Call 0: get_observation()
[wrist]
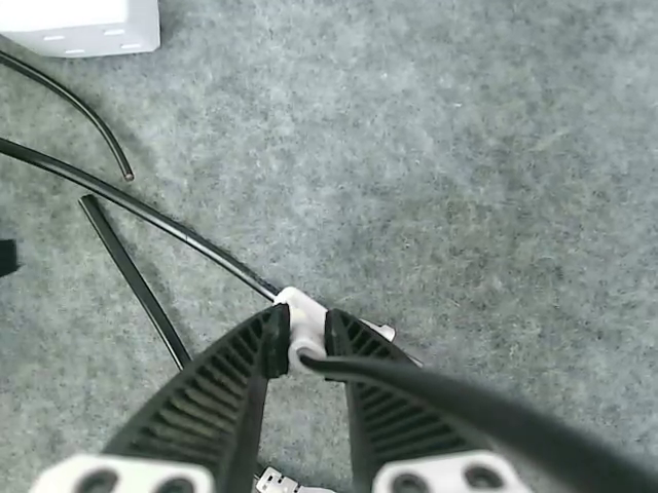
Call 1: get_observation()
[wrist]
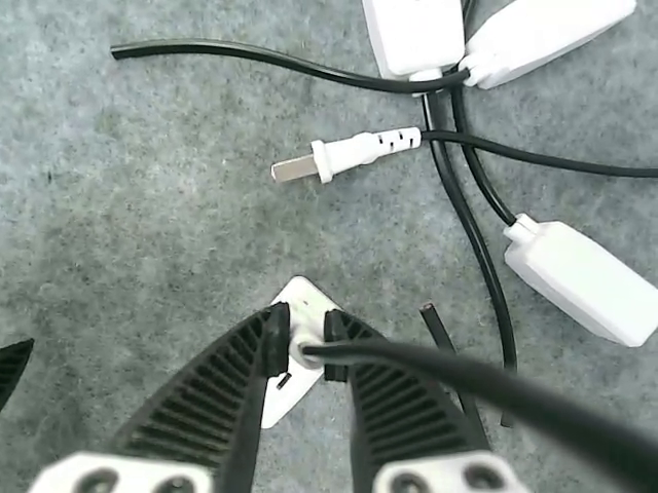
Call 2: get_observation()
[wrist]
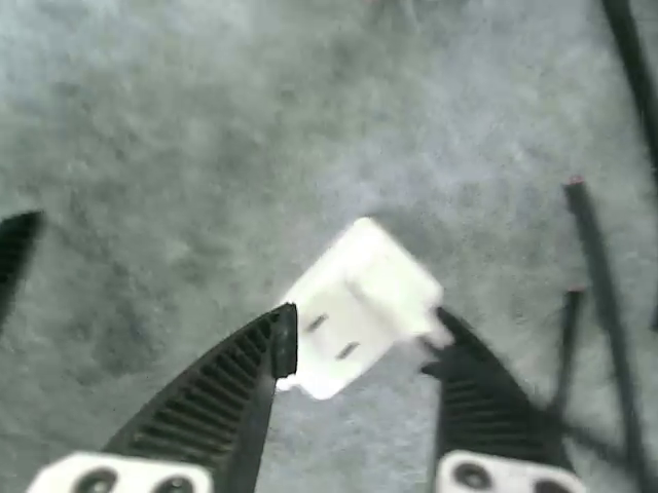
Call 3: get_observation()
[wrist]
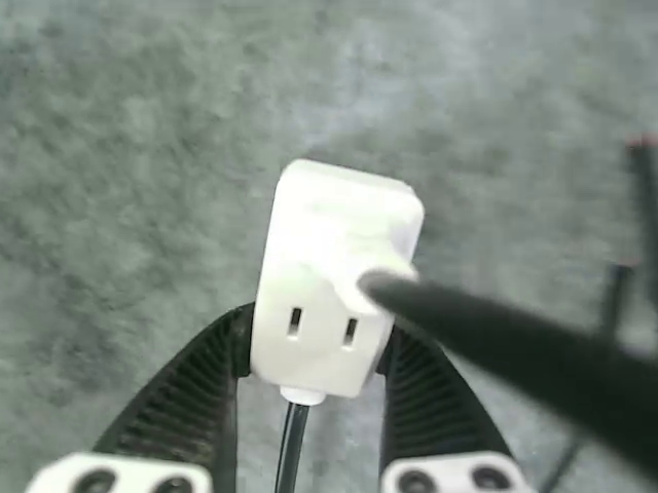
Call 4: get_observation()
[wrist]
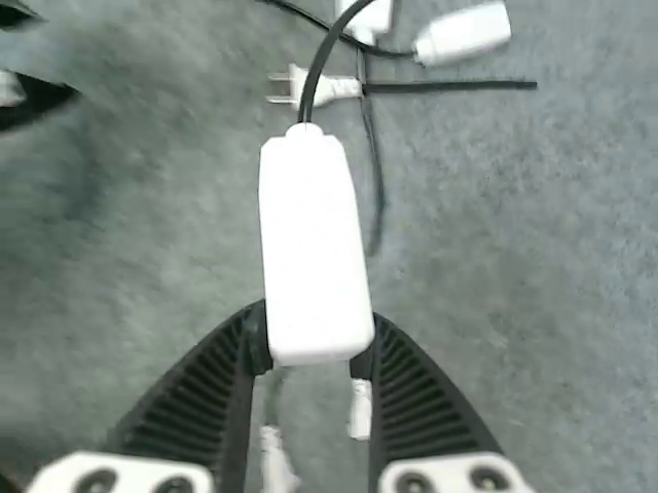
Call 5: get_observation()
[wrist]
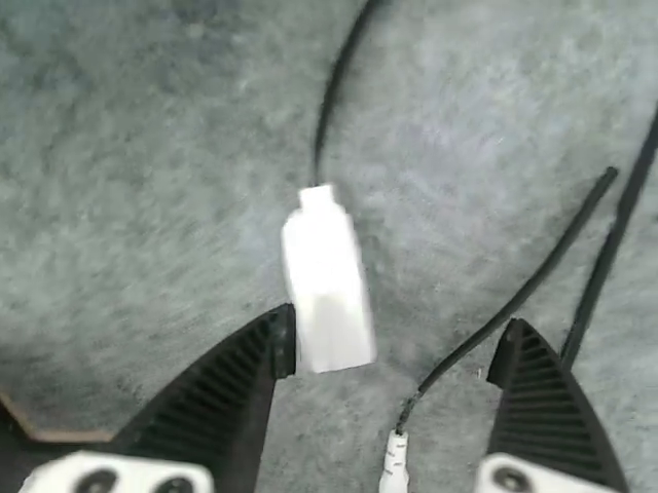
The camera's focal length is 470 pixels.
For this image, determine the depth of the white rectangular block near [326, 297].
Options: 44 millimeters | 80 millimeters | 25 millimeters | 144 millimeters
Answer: 144 millimeters
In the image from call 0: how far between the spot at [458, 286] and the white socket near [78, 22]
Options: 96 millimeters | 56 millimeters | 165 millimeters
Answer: 165 millimeters
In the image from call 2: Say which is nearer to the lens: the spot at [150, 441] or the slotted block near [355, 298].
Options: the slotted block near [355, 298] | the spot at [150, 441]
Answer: the spot at [150, 441]
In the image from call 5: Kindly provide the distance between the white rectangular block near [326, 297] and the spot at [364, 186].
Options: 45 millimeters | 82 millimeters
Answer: 45 millimeters
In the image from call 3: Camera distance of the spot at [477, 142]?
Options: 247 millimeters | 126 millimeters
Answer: 126 millimeters
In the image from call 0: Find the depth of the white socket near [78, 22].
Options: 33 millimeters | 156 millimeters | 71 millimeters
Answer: 156 millimeters
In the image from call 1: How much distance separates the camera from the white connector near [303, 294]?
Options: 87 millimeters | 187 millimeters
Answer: 187 millimeters
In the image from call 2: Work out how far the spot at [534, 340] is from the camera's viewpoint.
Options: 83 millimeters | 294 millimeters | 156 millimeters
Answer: 156 millimeters
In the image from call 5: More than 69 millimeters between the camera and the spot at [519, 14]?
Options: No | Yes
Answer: Yes
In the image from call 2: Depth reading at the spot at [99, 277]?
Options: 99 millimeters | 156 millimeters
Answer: 156 millimeters
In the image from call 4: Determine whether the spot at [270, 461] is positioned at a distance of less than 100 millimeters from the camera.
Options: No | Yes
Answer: No
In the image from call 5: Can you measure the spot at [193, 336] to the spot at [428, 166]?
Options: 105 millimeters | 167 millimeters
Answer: 105 millimeters
